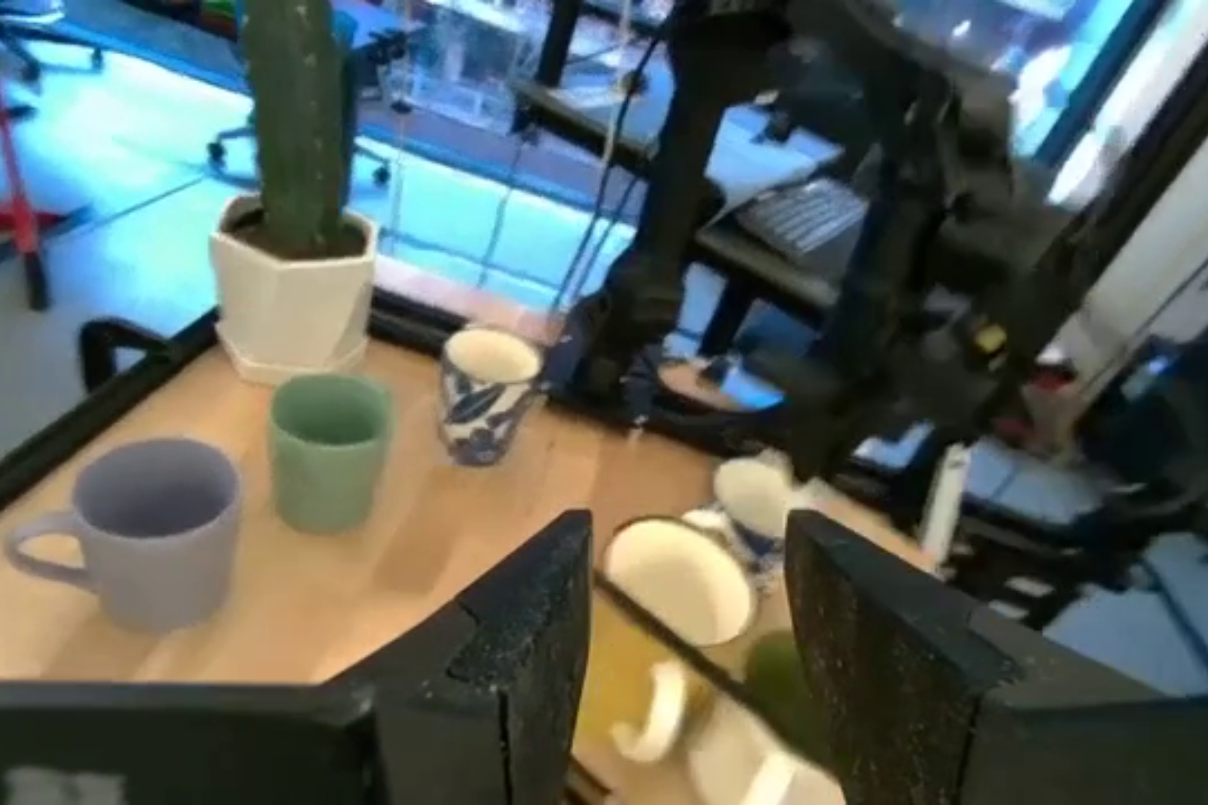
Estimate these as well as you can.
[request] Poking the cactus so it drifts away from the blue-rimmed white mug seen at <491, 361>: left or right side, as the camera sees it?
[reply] Right.
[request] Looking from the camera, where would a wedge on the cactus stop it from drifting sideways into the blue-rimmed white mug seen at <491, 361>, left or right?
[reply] Right.
